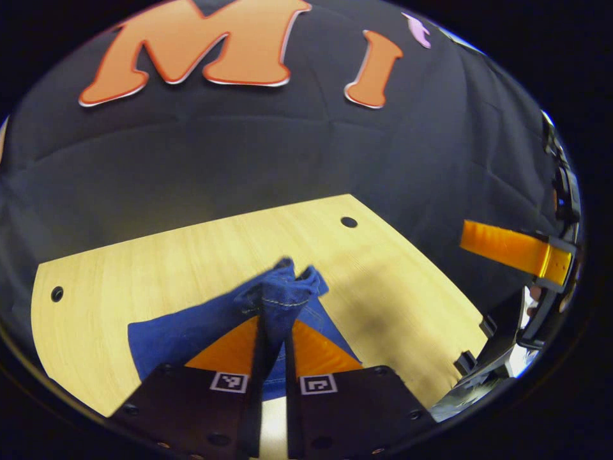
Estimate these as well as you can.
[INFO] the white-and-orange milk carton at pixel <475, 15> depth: Can't see any white-and-orange milk carton
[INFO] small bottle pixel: Small bottle not found
[INFO] the pale wooden tabletop at pixel <175, 268> depth value: 390mm
